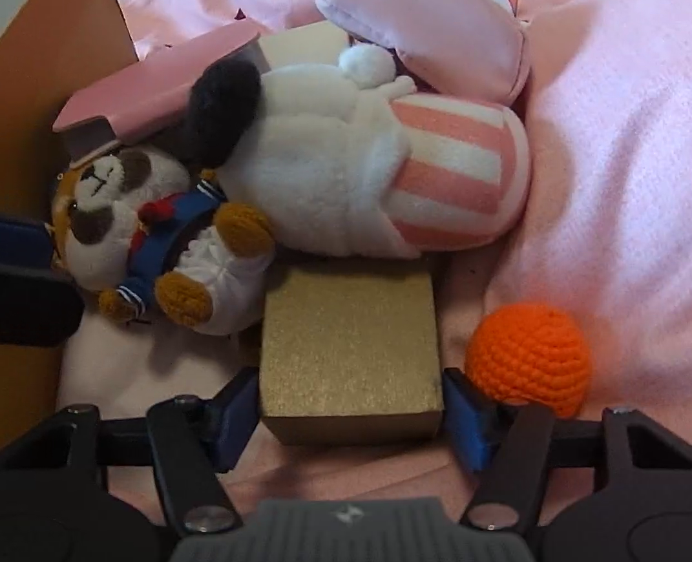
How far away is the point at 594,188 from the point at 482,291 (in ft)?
0.177

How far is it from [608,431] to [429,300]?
83 millimetres

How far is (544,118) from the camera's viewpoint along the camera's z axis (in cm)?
15.7

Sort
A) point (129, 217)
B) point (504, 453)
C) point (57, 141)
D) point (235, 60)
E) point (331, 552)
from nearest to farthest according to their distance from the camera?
point (331, 552)
point (504, 453)
point (235, 60)
point (129, 217)
point (57, 141)

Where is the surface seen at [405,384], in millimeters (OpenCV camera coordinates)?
(16, 28, 130)

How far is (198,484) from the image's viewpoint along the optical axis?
0.215 ft

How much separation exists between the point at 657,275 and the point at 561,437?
6.4 centimetres

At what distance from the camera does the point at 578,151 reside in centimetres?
14.0

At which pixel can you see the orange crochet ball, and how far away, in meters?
[529, 352], 0.126 meters

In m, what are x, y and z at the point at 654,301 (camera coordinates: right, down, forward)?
(0.086, 0.006, 0.117)

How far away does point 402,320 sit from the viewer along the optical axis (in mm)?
141

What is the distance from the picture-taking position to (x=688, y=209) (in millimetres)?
111

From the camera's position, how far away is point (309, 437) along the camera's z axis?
14.7 centimetres

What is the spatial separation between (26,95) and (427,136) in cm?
18.5

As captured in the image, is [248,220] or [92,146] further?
[92,146]

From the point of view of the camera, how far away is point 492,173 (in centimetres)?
14.2

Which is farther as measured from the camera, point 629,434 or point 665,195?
point 665,195

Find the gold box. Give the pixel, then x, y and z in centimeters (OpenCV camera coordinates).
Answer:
[351,352], at (0.2, 2.0, 13.6)

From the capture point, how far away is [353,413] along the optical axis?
12.7 cm
